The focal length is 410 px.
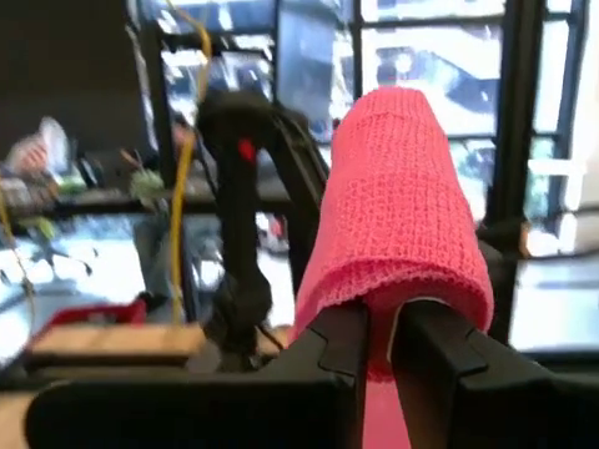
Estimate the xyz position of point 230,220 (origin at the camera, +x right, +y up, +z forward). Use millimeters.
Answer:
(-84, 5, 508)

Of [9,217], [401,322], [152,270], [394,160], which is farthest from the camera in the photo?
[152,270]

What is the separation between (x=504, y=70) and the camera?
1.438 ft

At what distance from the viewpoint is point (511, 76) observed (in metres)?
0.435

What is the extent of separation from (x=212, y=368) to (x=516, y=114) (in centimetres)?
53.6

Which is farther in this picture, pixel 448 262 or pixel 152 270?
pixel 152 270

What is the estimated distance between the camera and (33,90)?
10.468ft

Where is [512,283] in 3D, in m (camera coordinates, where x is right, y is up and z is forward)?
(0.274, -0.076, 0.497)

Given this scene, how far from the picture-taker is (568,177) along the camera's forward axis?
287.9cm

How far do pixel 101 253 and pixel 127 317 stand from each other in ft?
5.734

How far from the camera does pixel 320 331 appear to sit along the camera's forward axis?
0.239 feet

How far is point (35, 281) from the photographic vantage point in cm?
331.9

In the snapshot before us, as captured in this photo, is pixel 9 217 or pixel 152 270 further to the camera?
pixel 152 270

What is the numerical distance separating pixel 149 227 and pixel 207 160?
2.349m

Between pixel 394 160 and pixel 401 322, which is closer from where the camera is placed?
pixel 401 322

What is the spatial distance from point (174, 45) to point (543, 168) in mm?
2912

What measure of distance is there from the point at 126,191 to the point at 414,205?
2168 mm

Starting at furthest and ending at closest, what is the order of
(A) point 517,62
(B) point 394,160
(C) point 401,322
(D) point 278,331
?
(D) point 278,331 > (A) point 517,62 > (B) point 394,160 > (C) point 401,322

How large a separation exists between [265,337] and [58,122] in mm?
3280

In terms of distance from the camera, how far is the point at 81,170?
2461 mm

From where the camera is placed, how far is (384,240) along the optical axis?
95mm

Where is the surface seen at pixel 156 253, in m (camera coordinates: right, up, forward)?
(-0.919, -0.191, 2.690)

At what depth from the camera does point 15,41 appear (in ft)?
10.203
